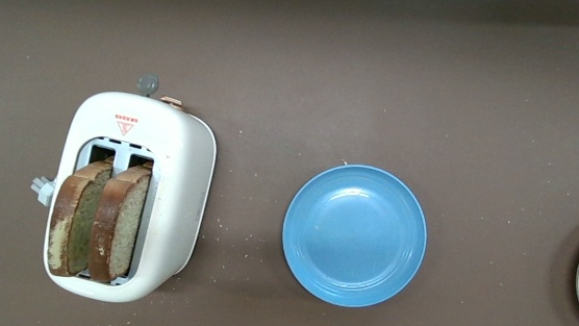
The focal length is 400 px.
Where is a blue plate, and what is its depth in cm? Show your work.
Pixel: (353, 225)
Edge pixels: (304, 185), (404, 286)
Apparent size = √((404 - 304)² + (286 - 185)²) = 142 px
Actual size ≈ 19.7 cm
Distance from the camera = focal length × actual size / apparent size = 400 × 19.7 / 142 = 55.5 cm
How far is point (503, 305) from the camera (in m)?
0.587
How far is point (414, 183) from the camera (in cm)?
57.9
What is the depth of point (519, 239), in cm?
58.3
